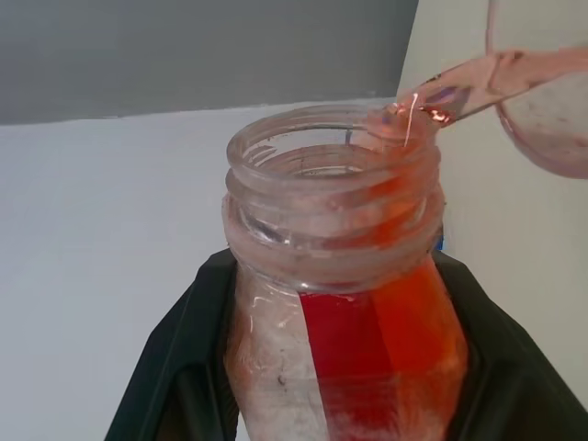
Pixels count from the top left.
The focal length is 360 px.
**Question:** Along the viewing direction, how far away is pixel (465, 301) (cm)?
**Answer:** 6.9

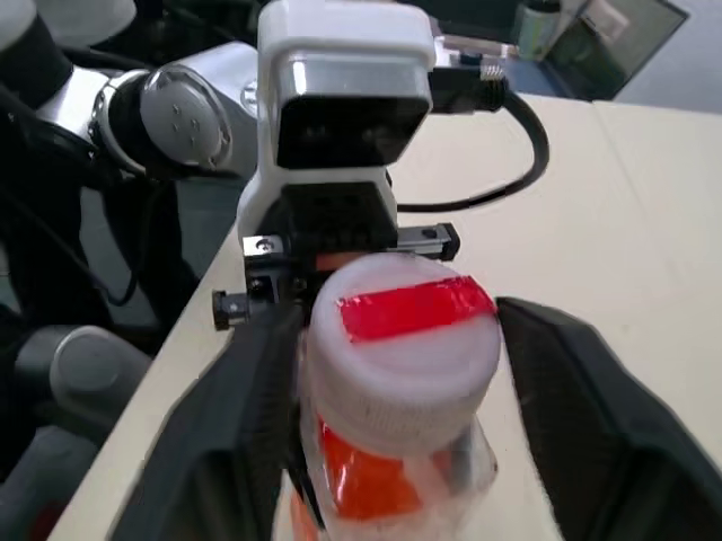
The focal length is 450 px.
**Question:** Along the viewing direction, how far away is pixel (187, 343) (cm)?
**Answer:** 30.1

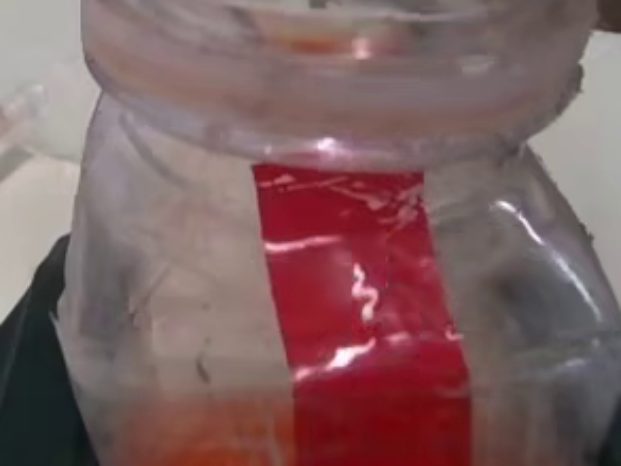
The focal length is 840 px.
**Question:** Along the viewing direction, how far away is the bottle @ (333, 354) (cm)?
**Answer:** 5.9

